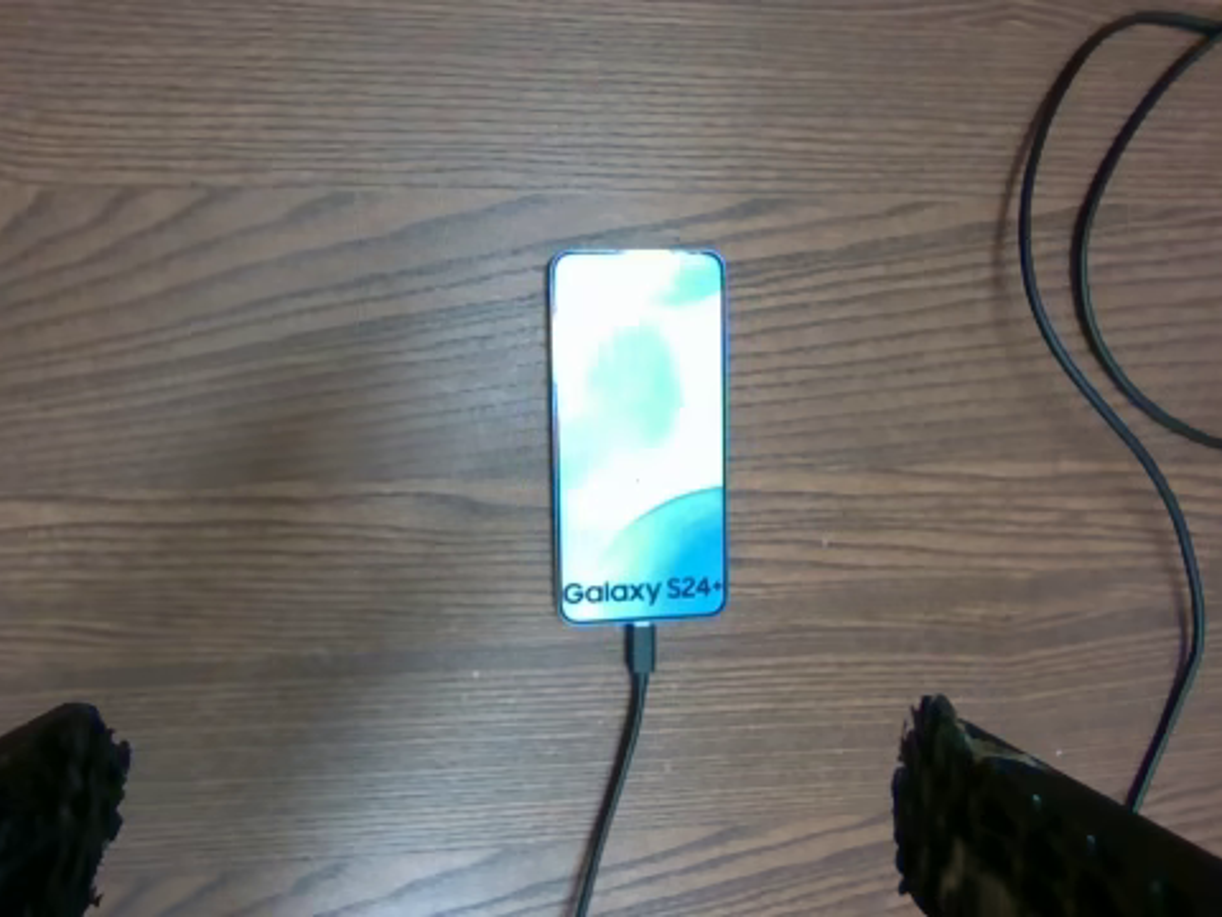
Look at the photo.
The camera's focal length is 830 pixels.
Input: How big is the phone near <637, 301> along its longest side, in centimetres? Leave out the unit.
Output: 15.6
Input: Check whether the width of the phone near <637, 301> is under 20 cm.
Output: yes
Input: I want to know how far the phone near <637, 301> is from the camera. Answer in centimetres. Leave out the unit.
Output: 34.6
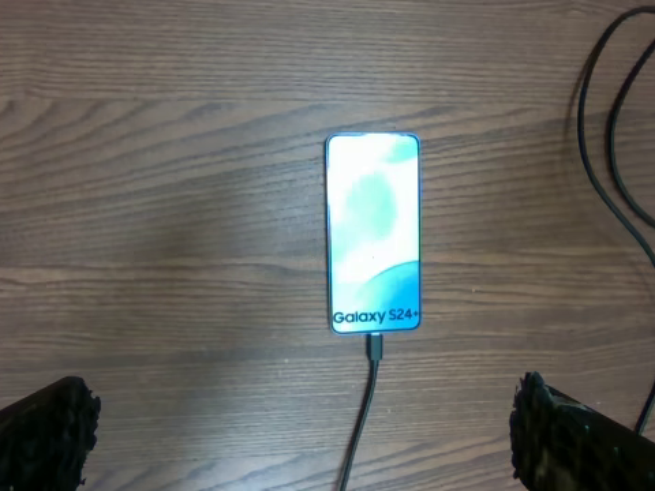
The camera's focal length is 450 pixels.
Input: I want to know how far the phone near <373, 158> is from the camera. Answer in centimetres. Leave out the unit.
Output: 34.6
